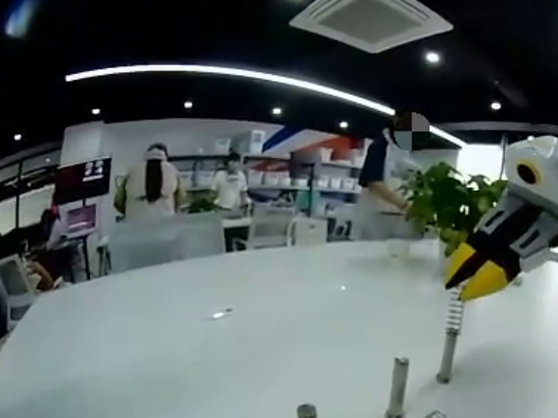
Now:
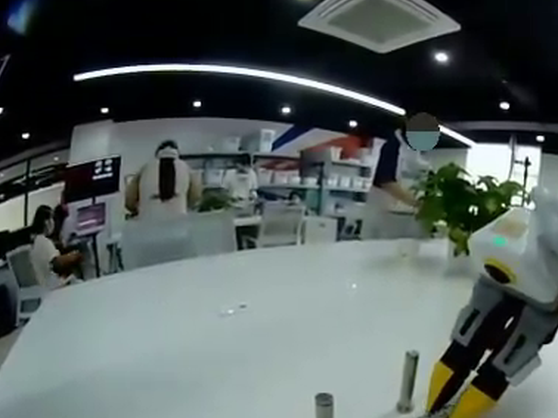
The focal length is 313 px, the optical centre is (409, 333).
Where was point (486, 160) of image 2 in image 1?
[477, 160]
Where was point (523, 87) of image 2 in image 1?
[515, 88]
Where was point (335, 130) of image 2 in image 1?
[326, 131]
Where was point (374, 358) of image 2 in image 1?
[363, 363]
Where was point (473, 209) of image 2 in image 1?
[464, 208]
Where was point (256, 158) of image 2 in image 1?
[246, 159]
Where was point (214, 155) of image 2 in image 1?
[204, 157]
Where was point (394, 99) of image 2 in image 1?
[385, 100]
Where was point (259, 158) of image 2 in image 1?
[249, 160]
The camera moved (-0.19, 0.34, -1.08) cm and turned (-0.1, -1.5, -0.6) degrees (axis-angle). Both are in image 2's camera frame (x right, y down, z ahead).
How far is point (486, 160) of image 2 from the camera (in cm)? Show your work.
Same point in image 1: (477, 160)
Lens distortion: too large to triangulate
Depth by eye ≈ 474.5 cm
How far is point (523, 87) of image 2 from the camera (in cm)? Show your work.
Same point in image 1: (515, 88)
Lens distortion: too large to triangulate
Depth by eye ≈ 301.5 cm
